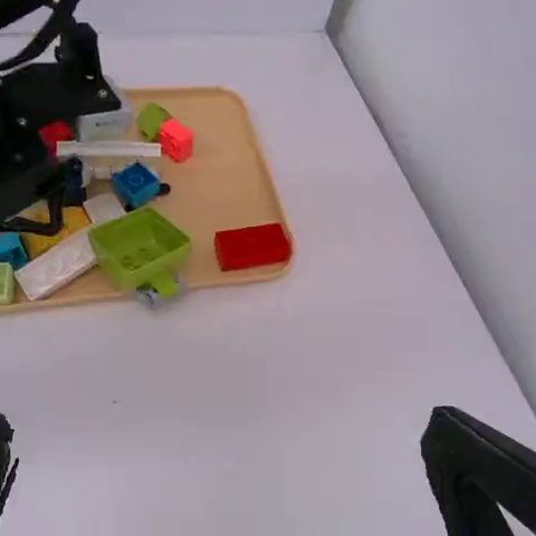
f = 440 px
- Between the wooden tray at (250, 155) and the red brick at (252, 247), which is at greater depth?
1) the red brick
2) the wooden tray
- 2
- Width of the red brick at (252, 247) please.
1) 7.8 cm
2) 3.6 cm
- 2
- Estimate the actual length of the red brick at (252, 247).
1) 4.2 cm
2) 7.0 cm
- 2
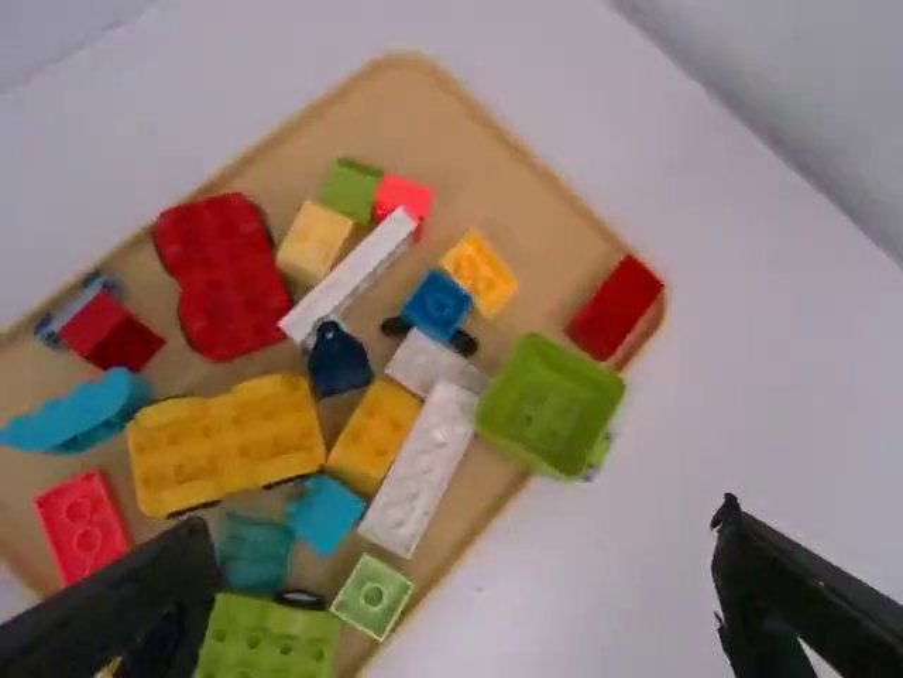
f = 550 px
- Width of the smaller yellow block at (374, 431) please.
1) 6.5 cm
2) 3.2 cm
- 2
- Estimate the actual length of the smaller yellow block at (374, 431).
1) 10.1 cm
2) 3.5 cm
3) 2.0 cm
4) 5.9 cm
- 4
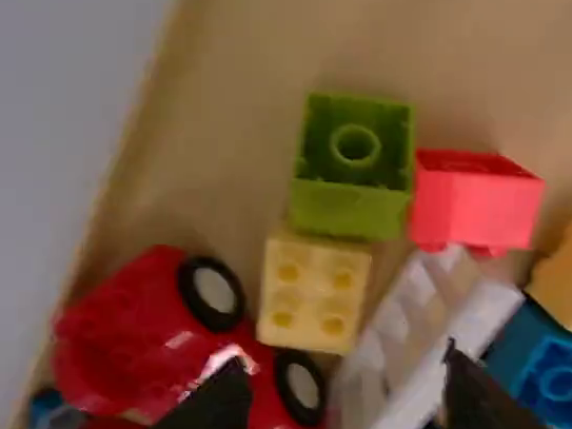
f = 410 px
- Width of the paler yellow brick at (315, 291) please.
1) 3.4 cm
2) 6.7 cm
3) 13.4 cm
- 1
